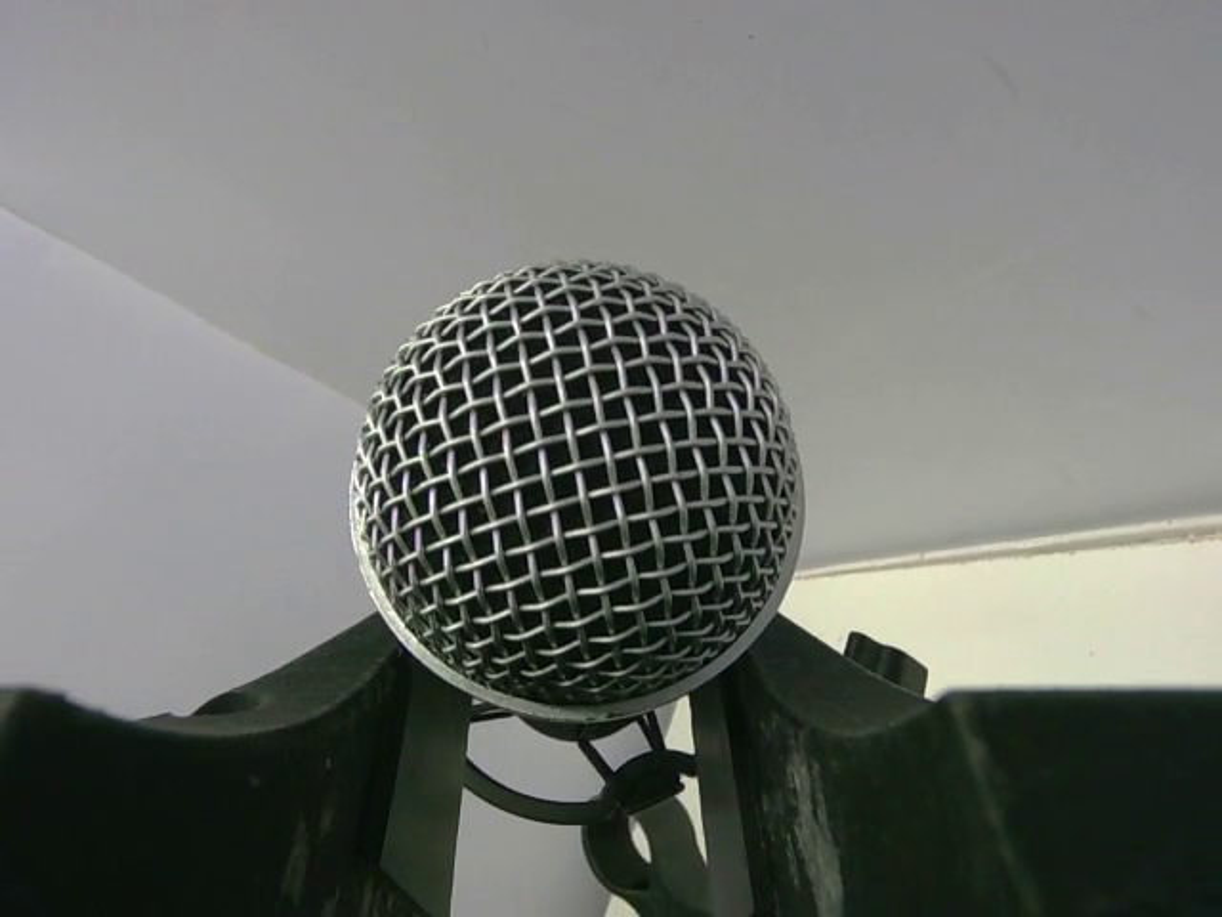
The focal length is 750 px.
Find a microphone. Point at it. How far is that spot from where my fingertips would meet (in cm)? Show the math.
Where the fingertips would meet: at (585, 561), depth ≈ 14.9 cm
Microphone: at (575, 497), depth ≈ 7.8 cm
Forward = object depth - fingertip depth = 7.8 - 14.9 = -7.1 cm
Right of the fingertips ≈ 0.2 cm
Down from the fingertips ≈ -1.6 cm
Total distance = √(forward² + right² + down²) = √((-7.1)² + 0.2² + (-1.6)²) = 7.3 cm
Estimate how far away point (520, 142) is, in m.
0.410
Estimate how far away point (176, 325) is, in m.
0.735
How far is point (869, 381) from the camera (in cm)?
48.3
